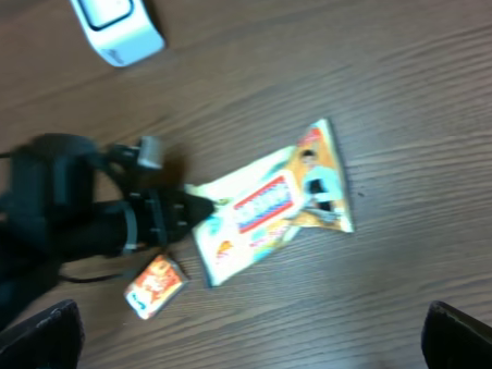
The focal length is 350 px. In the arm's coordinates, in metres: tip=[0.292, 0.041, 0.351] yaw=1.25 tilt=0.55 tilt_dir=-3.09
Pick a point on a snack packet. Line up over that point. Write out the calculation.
Snack packet: pixel (281, 196)
Spot straight below the gripper: (314, 242)
Gap right in the picture ≈ -0.040 m
Gap up in the picture ≈ 0.057 m
Picture right, in the arm's axes = (cos(yaw), sin(yaw)) = (cos(1.25), sin(1.25)) = (0.315, 0.949)
Picture up, in the arm's axes = (-sin(yaw), cos(yaw)) = (-0.949, 0.315)
Move = gap right × picture right + gap up × picture up = -0.040 × (0.315, 0.949) + 0.057 × (-0.949, 0.315) = (-0.067, -0.020) m
Goal = tip + move = (0.292, 0.041) + (-0.067, -0.020) = (0.225, 0.021) m
Length of the move = √((-0.067)² + (-0.020)²) = 0.070 m
Lined up to begin with (within 0.02 m)? 0.070 ≥ 0.02, so no
